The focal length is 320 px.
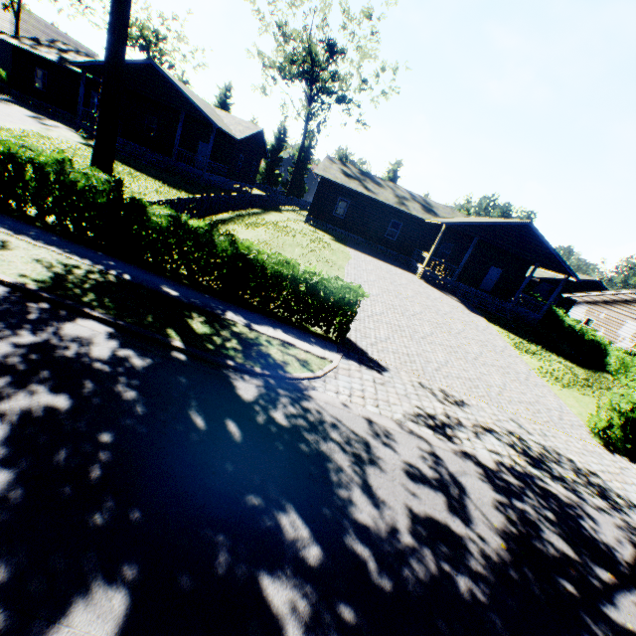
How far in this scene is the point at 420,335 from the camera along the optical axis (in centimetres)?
1385

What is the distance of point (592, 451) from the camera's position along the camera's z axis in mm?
10195

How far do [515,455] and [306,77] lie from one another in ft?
142

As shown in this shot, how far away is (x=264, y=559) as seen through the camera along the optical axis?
3.65m

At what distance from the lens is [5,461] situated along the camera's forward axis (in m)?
3.56

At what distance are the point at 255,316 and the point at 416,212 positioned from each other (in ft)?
73.3

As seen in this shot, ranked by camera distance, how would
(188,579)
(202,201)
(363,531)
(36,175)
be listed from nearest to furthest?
(188,579), (363,531), (36,175), (202,201)

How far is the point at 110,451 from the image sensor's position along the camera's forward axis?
4.13 m

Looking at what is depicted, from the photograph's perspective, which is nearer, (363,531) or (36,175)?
(363,531)

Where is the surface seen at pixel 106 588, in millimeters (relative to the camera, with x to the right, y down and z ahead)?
(-1945, 2495, 2930)

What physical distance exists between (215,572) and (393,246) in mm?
27990

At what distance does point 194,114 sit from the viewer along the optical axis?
23.4 metres

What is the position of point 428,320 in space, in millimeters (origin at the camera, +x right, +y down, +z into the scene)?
(5635, 126, 16172)

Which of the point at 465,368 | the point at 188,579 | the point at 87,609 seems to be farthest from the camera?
the point at 465,368

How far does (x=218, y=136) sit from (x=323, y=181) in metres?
10.4

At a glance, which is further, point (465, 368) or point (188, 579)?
point (465, 368)

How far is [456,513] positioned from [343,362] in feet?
14.7

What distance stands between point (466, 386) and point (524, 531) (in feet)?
19.1

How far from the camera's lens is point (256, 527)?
3.95 meters

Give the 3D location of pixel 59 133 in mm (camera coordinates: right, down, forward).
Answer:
(-17617, -12545, 21641)

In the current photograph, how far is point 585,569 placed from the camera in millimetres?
5426

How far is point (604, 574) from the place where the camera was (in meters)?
5.49
